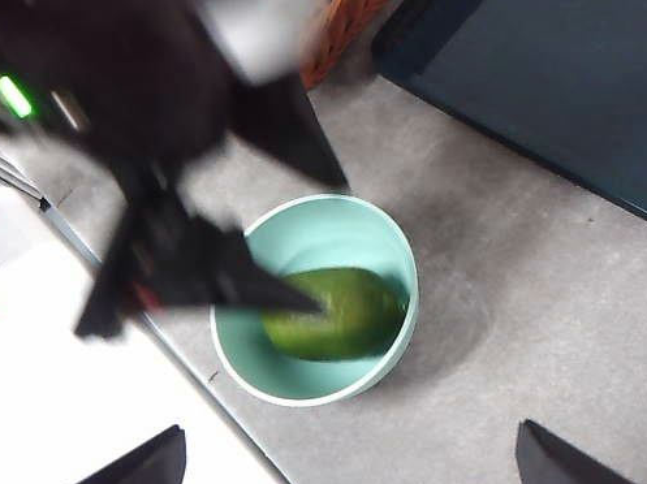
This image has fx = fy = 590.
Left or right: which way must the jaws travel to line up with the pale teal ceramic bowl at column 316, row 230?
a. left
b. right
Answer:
a. left
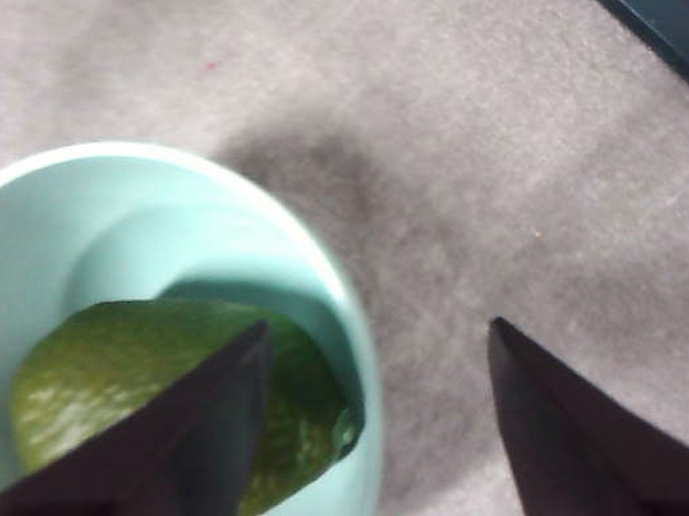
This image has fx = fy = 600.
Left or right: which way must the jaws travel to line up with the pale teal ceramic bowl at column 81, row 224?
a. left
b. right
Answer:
a. left
